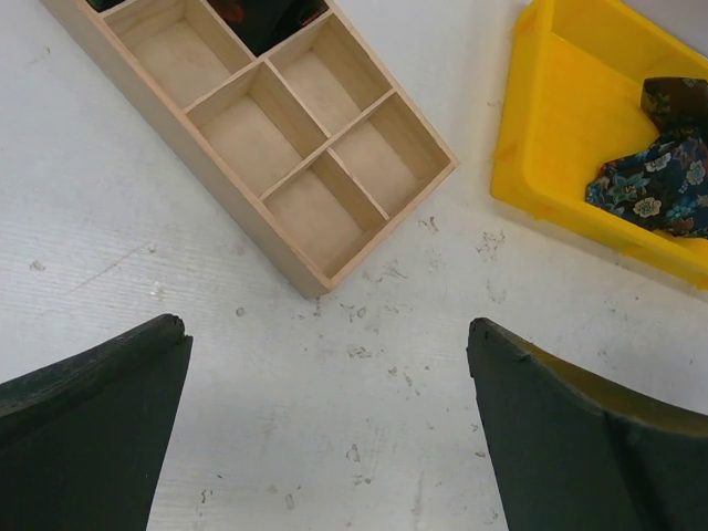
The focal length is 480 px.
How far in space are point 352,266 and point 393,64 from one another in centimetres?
21.9

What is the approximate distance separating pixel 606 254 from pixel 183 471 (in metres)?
0.47

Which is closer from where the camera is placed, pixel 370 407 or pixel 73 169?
pixel 73 169

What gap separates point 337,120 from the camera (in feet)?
1.35

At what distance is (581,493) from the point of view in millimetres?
78

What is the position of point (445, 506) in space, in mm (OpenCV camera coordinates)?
(76, 202, 399)

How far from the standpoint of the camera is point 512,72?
488 millimetres

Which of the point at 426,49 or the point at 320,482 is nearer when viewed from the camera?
the point at 320,482

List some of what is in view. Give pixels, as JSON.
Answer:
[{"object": "wooden box", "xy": [319, 165]}]

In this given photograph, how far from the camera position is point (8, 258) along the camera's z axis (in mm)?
302

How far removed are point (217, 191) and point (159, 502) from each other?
218 mm

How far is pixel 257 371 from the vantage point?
1.165 ft

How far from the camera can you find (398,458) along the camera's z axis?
0.39 metres

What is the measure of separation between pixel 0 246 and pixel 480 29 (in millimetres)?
473

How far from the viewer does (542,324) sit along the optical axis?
1.549 ft

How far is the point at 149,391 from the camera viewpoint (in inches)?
4.66

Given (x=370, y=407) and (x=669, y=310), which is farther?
(x=669, y=310)

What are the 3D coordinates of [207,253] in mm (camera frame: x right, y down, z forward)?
(-109, -9, 354)
